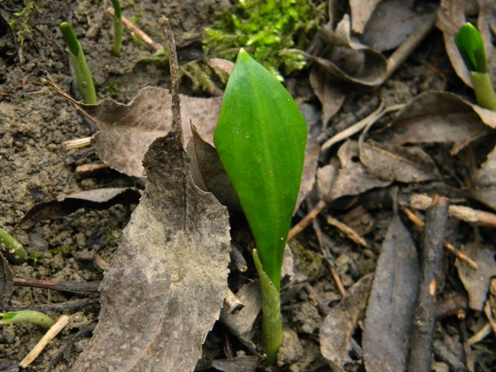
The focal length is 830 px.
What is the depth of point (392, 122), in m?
0.249
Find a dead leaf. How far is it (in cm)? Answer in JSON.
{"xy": [144, 124], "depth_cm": 21.8}
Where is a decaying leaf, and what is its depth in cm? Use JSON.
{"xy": [162, 274], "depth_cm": 19.1}
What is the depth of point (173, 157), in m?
0.191
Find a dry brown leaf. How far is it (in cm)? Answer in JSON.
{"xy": [437, 122], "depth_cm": 24.9}
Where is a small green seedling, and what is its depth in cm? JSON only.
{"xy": [264, 171], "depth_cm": 18.7}
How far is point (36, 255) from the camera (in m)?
0.204
